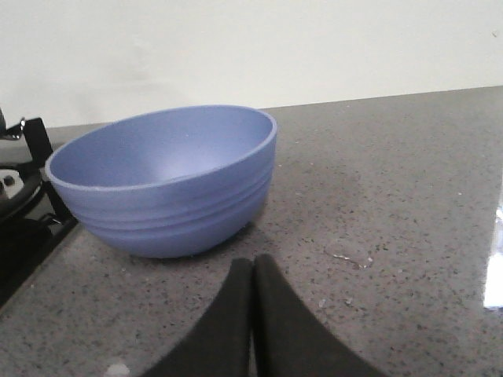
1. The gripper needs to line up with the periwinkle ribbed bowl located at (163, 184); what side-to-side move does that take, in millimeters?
45 mm left
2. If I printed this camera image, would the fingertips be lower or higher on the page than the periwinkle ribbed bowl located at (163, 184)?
Lower
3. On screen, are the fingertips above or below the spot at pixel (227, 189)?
Below
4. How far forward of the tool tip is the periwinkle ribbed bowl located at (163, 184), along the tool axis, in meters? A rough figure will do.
Around 0.08 m
